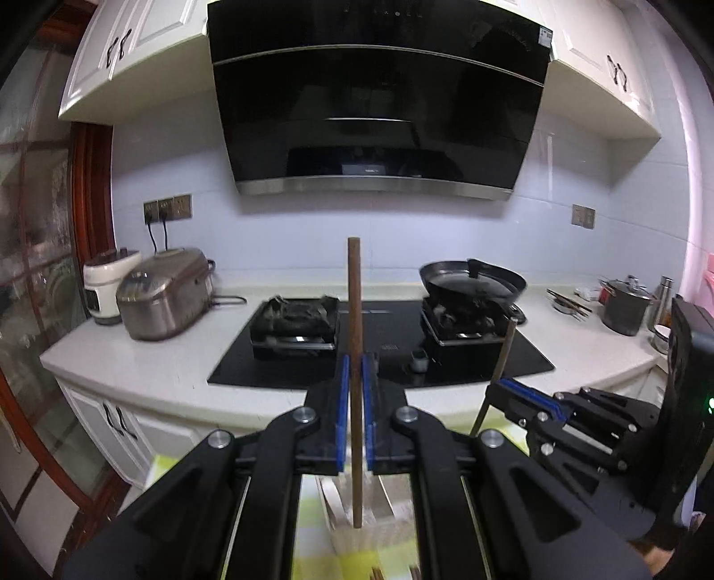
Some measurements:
[request] Nearer to camera: the yellow-green checked cloth at [312, 513], or the wok at [473, 278]? Answer in a sentence.
[reply] Of the yellow-green checked cloth at [312, 513] and the wok at [473, 278], the lower depth value goes to the yellow-green checked cloth.
[request] In this picture, how far from the camera is the spot at pixel [382, 212]? Answer in cm. Answer in a sentence.
[reply] The spot at pixel [382, 212] lies at roughly 90.2 centimeters from the camera.
[request] Is the spot at pixel [388, 213] nearer the camera than the black range hood at [379, 111] is? Reply YES or NO.
[reply] NO
[request] Is the spot at pixel [197, 200] farther from the camera than the spot at pixel [147, 428], or is it the other way around? Answer in a sentence.
[reply] Between the spot at pixel [197, 200] and the spot at pixel [147, 428], the one lying at greater depth is the spot at pixel [197, 200].
[request] When you look at this photo, can you tell me which of the two, the spot at pixel [502, 329] or the spot at pixel [373, 226], is positioned farther away from the camera that took it? Answer in a sentence.
[reply] Between the spot at pixel [502, 329] and the spot at pixel [373, 226], the greater distance from the camera belongs to the spot at pixel [373, 226].
[request] Could you estimate how far the spot at pixel [584, 325] is from the camera? Answer in cm. Answer in a sentence.
[reply] The range from the camera to the spot at pixel [584, 325] is 71.2 centimeters.
[request] Report the point-to-point distance between the spot at pixel [502, 329] and the wok at [473, 278]. Answer in cm. Answer in a sentence.
[reply] As the crow flies, the spot at pixel [502, 329] to the wok at [473, 278] is 16.1 centimeters.
